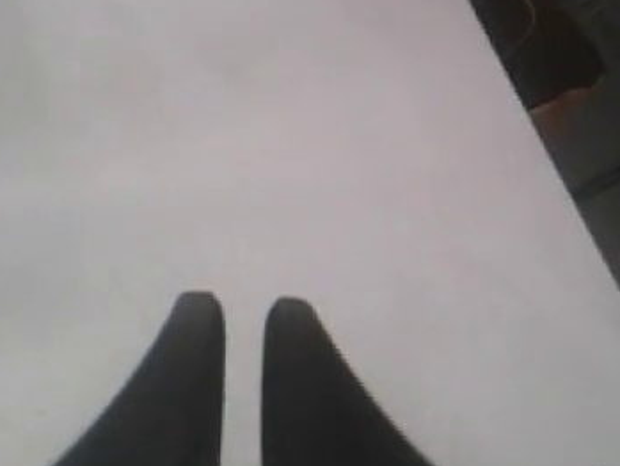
- closer one (the surface at (x=322, y=360), the surface at (x=16, y=164)): the surface at (x=322, y=360)
- the surface at (x=263, y=61) distance from lens: 47.0 cm
- far object the surface at (x=372, y=312) vs the surface at (x=331, y=22): the surface at (x=331, y=22)
